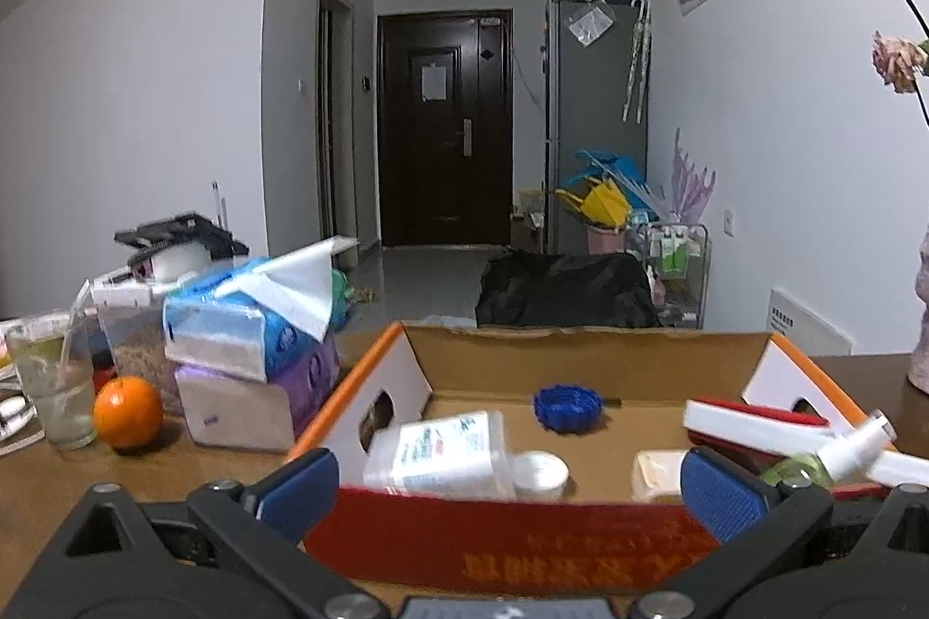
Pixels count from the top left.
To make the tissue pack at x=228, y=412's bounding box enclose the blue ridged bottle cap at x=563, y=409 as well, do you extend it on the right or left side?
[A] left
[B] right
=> B
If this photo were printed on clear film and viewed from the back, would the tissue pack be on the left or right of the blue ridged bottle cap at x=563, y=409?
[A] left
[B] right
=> B
